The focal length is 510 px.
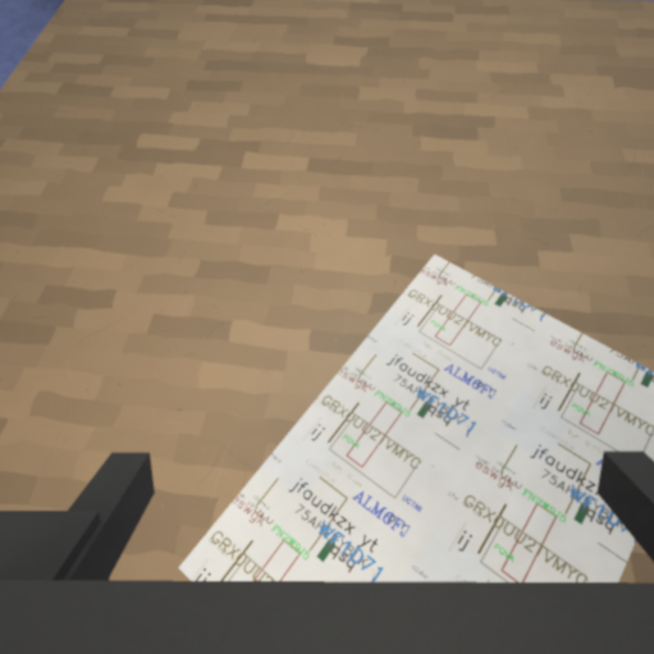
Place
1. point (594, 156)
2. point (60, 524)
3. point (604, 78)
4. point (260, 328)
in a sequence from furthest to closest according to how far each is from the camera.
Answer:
point (604, 78) → point (594, 156) → point (260, 328) → point (60, 524)

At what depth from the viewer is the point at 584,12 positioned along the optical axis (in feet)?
1.979

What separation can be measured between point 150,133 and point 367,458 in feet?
1.281

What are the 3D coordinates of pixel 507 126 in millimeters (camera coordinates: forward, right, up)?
(505, 178, 199)

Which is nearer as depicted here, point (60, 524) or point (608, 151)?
point (60, 524)

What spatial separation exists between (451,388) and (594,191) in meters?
0.242

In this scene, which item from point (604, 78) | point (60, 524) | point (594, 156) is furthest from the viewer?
point (604, 78)

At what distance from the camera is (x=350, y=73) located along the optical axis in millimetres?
555

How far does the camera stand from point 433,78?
546 millimetres

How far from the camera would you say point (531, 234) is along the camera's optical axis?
1.426 ft

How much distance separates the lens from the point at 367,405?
1.182 ft

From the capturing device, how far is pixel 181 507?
32.8cm

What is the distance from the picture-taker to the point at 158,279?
420 mm

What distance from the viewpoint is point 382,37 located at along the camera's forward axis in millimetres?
588

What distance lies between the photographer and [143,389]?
1.215 feet

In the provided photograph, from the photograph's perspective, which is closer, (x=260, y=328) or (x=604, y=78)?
(x=260, y=328)

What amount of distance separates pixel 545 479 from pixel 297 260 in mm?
244

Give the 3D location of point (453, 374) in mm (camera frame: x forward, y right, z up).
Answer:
(371, 91, -34)

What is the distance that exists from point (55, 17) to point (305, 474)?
25.75 inches

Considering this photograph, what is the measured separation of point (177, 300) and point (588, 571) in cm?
33.6

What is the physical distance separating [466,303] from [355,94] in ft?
0.909

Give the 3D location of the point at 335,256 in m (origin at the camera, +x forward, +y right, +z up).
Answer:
(0.428, 0.007, 0.059)

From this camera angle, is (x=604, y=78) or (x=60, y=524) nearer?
(x=60, y=524)
